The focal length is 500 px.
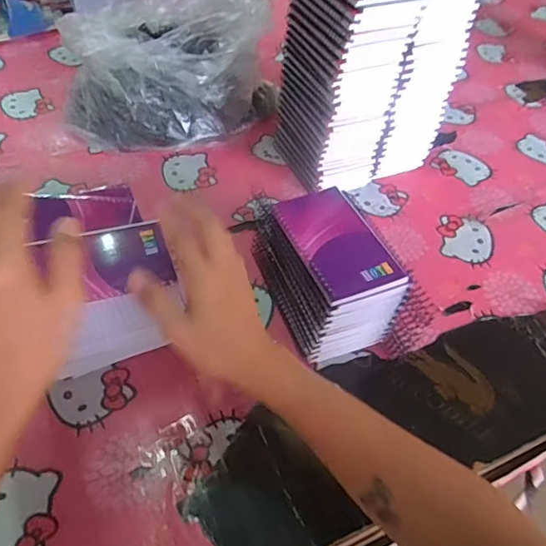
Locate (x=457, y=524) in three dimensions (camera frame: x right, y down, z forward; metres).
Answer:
(0.122, 0.166, 0.346)

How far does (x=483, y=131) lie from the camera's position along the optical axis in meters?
0.83

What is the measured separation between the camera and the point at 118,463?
449 millimetres

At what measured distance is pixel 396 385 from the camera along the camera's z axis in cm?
52.6

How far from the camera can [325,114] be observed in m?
0.61

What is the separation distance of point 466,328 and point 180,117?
1.525 feet

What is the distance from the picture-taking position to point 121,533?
41.6 centimetres

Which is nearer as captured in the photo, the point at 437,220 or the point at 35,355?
the point at 35,355

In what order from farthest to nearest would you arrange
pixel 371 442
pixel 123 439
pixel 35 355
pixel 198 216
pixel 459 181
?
pixel 459 181 → pixel 123 439 → pixel 198 216 → pixel 371 442 → pixel 35 355

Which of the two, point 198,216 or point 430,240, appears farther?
point 430,240

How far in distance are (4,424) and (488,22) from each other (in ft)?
4.05

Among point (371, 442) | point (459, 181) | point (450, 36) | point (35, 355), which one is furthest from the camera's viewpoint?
point (459, 181)

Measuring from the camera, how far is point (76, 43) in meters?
0.64

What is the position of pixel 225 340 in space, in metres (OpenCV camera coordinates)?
(-0.036, 0.049, 0.376)

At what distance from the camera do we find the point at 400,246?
646 millimetres

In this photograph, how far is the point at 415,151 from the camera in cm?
71.6

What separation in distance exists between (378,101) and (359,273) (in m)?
0.27

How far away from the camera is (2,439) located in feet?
0.97

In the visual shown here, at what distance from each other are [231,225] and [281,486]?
1.057 feet

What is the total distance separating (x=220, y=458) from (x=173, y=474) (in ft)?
0.14

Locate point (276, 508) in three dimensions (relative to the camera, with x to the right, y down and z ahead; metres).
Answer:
(0.003, 0.201, 0.440)

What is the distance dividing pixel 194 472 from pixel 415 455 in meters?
0.19

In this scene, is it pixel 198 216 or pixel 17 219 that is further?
pixel 198 216
